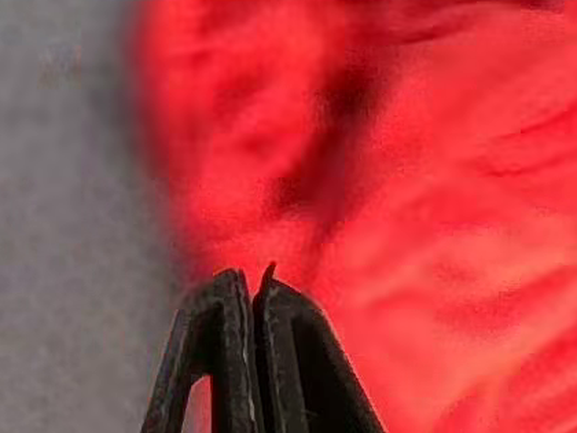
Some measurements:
Where along the depth axis is the spot at pixel 427,47, counting from the camera?
1. 6cm 2. 25cm 3. 51cm 4. 12cm
=> 2
Can you tell me which is farther away, the spot at pixel 467,96 or the spot at pixel 29,68?
1. the spot at pixel 29,68 2. the spot at pixel 467,96
=> 2
how far away is the spot at pixel 7,153 from the camera in this shot
1. 22cm 2. 98cm 3. 208cm 4. 46cm
=> 1
What's the range from the camera to the spot at pixel 338,10?
1. 25cm 2. 12cm
=> 1
How far is the spot at pixel 338,10 from the spot at pixel 29,68?
1. 5cm 2. 2cm 3. 9cm 4. 3cm
=> 3
Estimate the distance from the camera to the spot at pixel 252,81.
1. 11cm 2. 24cm 3. 111cm 4. 52cm
=> 2
